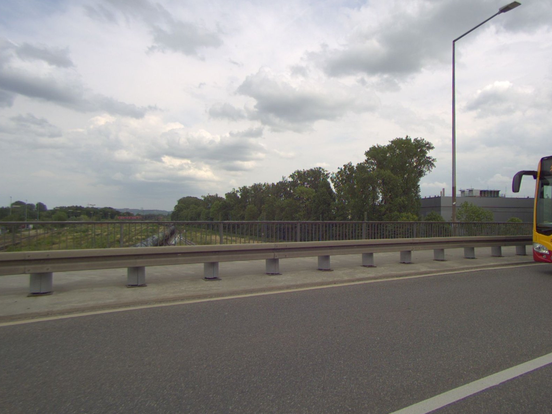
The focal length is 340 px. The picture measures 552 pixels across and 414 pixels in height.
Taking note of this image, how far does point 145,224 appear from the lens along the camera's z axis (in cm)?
866

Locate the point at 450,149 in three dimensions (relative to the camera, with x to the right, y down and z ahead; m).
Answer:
(7.44, -2.34, 14.33)

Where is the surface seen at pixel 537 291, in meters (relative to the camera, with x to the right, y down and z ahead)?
(4.73, 1.47, 6.04)

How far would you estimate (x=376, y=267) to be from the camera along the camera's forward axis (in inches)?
307

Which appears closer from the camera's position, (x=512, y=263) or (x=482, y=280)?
(x=482, y=280)

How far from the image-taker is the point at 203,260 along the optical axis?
7.97m

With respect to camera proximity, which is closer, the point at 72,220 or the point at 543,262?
the point at 72,220

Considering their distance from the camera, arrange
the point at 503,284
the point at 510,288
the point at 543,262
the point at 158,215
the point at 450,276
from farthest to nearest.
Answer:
the point at 543,262 → the point at 158,215 → the point at 450,276 → the point at 503,284 → the point at 510,288

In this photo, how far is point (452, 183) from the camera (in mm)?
14255

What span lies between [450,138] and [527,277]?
8.47 metres

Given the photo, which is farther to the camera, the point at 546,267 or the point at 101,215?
the point at 546,267

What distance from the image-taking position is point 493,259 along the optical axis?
9.40m

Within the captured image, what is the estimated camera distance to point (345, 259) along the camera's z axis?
8820 mm

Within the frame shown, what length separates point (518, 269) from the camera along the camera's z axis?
8.32 m

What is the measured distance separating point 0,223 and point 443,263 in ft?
32.8

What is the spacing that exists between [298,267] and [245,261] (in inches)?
53.7

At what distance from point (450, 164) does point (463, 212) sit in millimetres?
69852

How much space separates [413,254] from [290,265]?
14.1ft

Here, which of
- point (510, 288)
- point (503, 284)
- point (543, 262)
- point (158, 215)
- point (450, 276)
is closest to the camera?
point (510, 288)

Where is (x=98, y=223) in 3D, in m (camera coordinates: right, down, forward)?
(-4.10, 0.36, 8.04)

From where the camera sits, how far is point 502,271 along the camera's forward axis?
8125 millimetres

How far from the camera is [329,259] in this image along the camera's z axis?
337 inches

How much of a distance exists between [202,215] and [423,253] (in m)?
6.60
